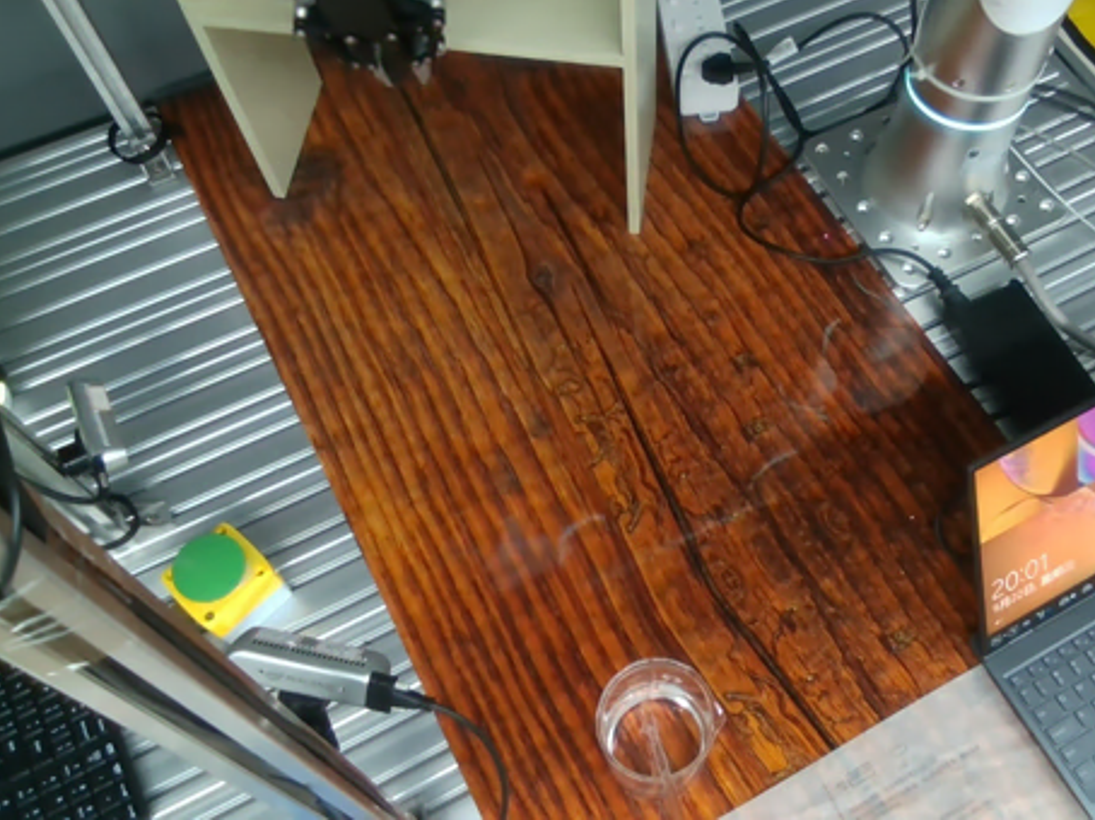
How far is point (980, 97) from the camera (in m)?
1.04
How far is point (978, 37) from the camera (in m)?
0.98
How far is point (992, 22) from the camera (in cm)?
96.4
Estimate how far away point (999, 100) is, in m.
1.05
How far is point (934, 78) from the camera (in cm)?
105.3
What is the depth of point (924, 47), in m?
1.04
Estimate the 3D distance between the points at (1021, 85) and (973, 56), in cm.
7.0
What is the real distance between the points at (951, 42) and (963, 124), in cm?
9.6
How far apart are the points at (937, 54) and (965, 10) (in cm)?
6.4
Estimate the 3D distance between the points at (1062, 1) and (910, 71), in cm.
17.3
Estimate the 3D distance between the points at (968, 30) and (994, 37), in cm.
2.4
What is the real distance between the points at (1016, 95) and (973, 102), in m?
0.04
